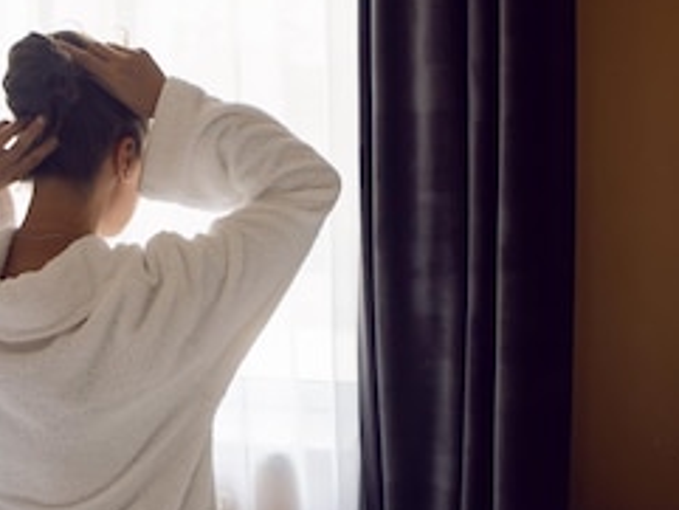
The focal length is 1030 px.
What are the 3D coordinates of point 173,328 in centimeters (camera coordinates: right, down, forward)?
(-20, 9, 121)

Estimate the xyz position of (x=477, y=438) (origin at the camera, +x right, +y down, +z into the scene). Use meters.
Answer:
(0.26, 0.35, 2.00)

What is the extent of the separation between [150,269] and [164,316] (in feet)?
0.21

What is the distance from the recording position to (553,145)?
1934mm

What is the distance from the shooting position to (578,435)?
212cm

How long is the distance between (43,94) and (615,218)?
1.19 meters

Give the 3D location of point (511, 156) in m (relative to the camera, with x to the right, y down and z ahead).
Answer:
(0.31, -0.18, 1.90)

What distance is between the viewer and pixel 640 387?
2092 mm

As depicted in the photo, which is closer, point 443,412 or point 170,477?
point 170,477

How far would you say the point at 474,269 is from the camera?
1955mm

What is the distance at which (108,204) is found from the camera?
1360mm

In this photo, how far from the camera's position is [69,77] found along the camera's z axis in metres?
1.32

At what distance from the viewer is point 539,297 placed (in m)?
1.95

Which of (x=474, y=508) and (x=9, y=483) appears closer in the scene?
(x=9, y=483)

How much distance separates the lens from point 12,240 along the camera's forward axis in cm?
131

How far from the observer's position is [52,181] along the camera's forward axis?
132 centimetres

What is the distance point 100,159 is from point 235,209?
7.6 inches

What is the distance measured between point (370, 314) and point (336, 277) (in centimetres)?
11

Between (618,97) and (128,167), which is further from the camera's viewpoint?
(618,97)

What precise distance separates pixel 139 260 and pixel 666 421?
1.27m

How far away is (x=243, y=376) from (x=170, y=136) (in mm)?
963
